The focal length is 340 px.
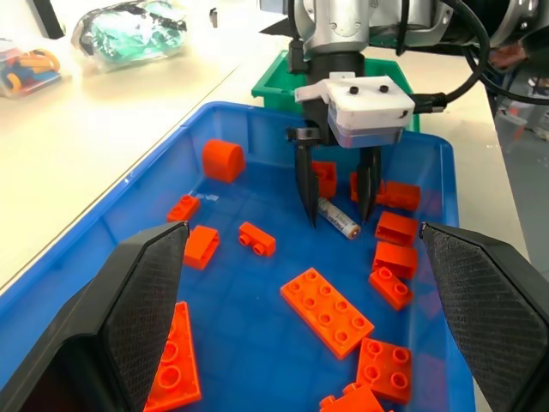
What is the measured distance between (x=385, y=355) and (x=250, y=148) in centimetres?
23.2

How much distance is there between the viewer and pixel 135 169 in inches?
9.90

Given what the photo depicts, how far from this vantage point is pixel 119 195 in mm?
231

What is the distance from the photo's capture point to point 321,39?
0.779 feet

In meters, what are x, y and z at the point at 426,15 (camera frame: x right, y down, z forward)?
(0.114, -0.144, 0.245)

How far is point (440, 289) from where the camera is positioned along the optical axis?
0.298ft

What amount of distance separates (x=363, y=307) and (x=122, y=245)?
193 mm

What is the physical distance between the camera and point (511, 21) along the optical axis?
0.253 m

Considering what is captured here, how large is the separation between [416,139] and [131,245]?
0.278 meters

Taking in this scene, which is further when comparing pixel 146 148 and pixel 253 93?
pixel 146 148

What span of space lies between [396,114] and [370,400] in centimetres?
15.8

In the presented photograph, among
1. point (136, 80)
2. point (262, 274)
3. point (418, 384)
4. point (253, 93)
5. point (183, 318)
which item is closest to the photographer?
point (418, 384)

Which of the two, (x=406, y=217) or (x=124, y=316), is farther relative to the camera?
(x=406, y=217)

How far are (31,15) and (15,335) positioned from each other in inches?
36.54

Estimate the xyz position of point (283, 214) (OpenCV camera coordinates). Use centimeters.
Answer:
(0.9, 0.5, 29.9)

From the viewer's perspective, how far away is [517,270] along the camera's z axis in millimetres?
66

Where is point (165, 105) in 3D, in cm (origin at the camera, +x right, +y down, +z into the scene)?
(-15.5, -14.9, 48.0)

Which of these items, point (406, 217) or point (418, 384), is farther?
point (406, 217)

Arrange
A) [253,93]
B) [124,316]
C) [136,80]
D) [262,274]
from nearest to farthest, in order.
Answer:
[124,316] < [262,274] < [253,93] < [136,80]

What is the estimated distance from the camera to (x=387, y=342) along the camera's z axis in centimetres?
21.3

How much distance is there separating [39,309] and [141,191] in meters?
0.102

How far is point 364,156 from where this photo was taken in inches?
10.89

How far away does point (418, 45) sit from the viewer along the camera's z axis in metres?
0.264
